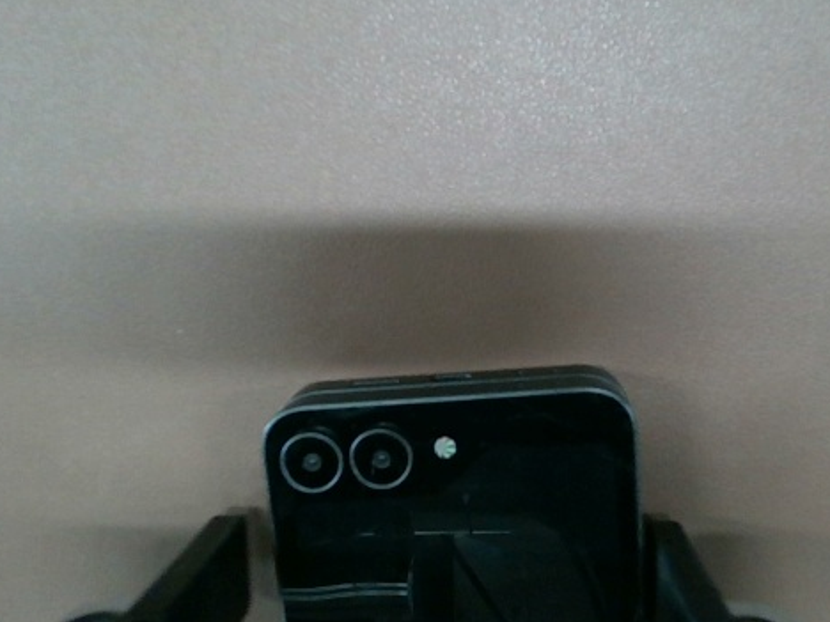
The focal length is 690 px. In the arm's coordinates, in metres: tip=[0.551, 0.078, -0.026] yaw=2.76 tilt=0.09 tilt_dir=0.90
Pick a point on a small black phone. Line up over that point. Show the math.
Small black phone: pixel (456, 509)
Going straight down, the gripper lands at: (448, 536)
Gap right in the picture ≈ 0.006 m
Gap up in the picture ≈ 0.024 m
Picture right, in the arm's axes = (cos(yaw), sin(yaw)) = (cos(2.76), sin(2.76)) = (-0.928, 0.372)
Picture up, in the arm's axes = (-sin(yaw), cos(yaw)) = (-0.372, -0.928)
Move = gap right × picture right + gap up × picture up = 0.006 × (-0.928, 0.372) + 0.024 × (-0.372, -0.928) = (-0.014, -0.020) m
New position = tip + move = (0.551, 0.078) + (-0.014, -0.020) = (0.537, 0.058) m
Length of the move = √((-0.014)² + (-0.020)²) = 0.024 m
Lined up before the move (within 0.02 m)? 0.024 ≥ 0.02, so no
